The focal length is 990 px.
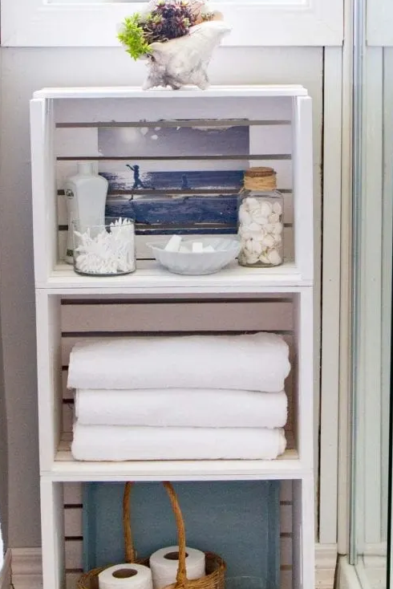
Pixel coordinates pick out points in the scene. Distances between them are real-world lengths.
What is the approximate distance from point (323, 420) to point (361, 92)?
2.28 ft

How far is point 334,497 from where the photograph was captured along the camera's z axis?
2.16 m

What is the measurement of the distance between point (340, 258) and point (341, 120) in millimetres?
285

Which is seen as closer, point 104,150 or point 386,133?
point 386,133

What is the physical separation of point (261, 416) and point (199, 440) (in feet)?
0.42

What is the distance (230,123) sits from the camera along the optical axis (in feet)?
6.75

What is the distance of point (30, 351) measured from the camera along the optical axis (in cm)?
211

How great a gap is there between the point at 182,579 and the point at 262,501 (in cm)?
27

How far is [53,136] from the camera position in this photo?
6.59 feet

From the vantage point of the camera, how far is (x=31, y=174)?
1953 mm

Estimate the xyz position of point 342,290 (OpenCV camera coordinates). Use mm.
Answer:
(310, -7, 2103)

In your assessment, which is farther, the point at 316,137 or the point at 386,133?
the point at 316,137

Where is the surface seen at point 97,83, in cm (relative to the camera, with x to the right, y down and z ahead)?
(-20, -43, 206)

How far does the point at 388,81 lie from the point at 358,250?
0.40m

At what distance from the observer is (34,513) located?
2.16 metres

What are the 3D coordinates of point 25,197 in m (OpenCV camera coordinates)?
(-0.36, -0.20, 2.07)

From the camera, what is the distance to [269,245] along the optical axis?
75.5 inches

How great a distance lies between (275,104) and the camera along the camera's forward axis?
6.77ft

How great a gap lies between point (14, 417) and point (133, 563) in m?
0.40

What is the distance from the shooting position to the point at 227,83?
2058mm
